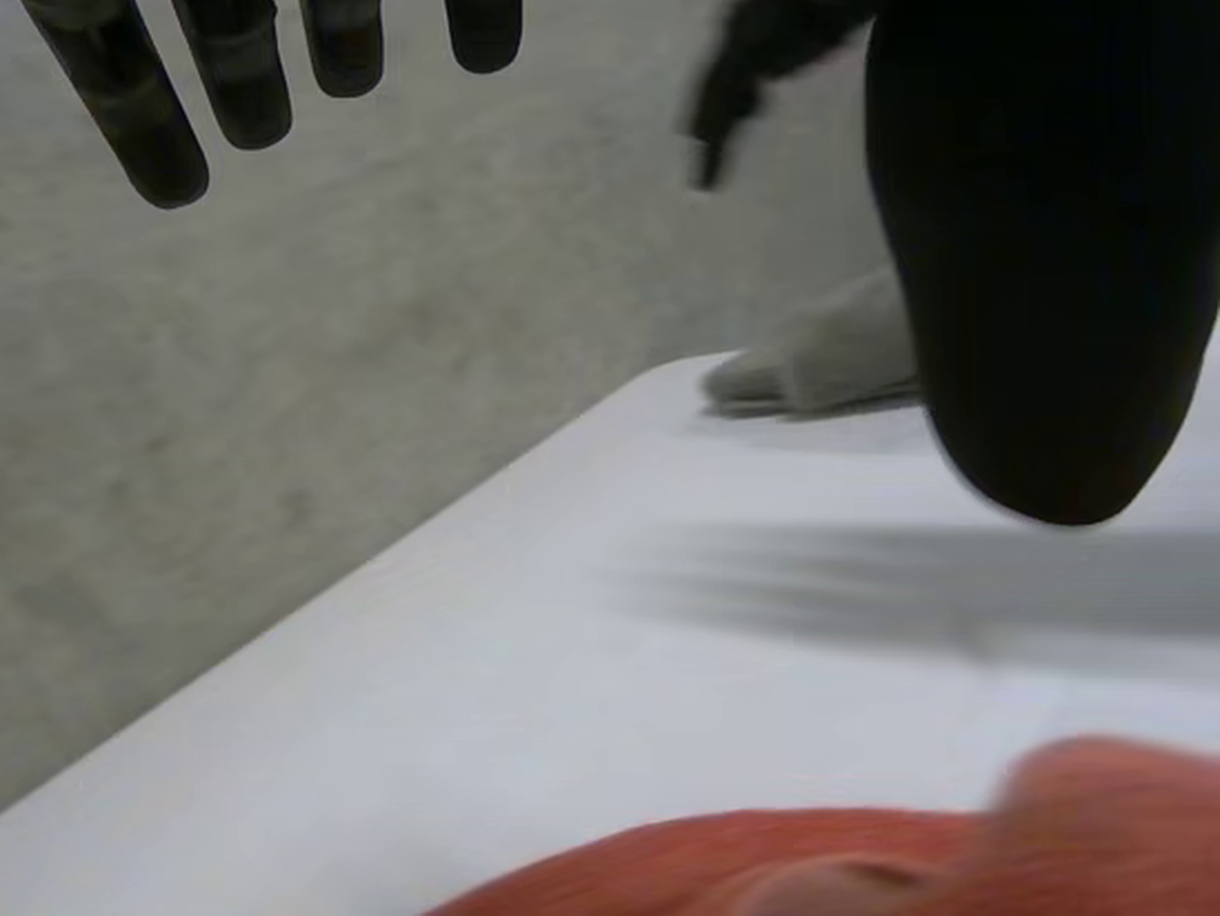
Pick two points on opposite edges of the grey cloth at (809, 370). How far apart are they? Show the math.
Actual size ≈ 7.4 cm
Edges: (797, 310), (817, 410)
Size in the image = √((817 − 797)² + (410 − 310)²) = 102 px
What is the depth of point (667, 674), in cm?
39.3
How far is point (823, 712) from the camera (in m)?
0.329
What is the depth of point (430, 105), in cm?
82.0
